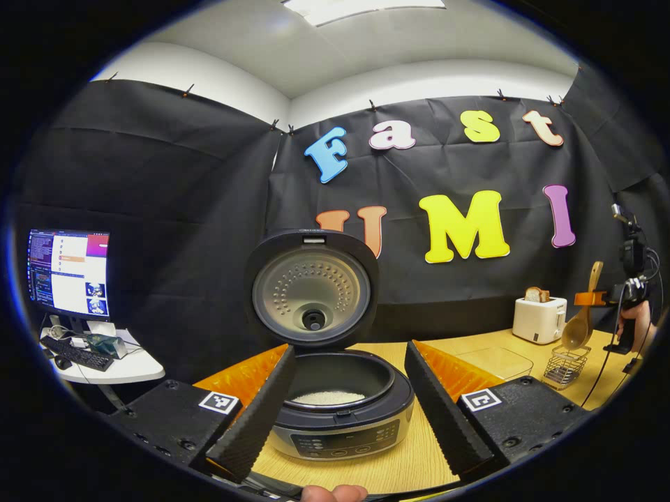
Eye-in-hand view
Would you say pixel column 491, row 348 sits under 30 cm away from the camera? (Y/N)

N.

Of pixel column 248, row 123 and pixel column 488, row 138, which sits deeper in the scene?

Pixel column 248, row 123.

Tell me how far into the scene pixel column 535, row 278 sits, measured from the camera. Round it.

Around 54 cm.

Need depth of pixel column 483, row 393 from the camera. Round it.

Around 6 cm.

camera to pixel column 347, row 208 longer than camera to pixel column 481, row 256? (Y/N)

Y.

